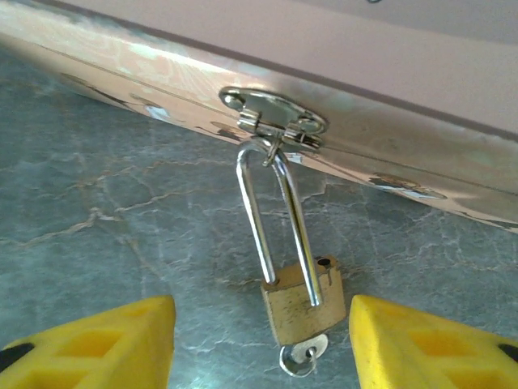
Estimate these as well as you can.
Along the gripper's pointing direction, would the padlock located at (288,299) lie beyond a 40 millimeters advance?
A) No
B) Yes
A
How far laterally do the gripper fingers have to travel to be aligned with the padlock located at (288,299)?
9 millimeters right
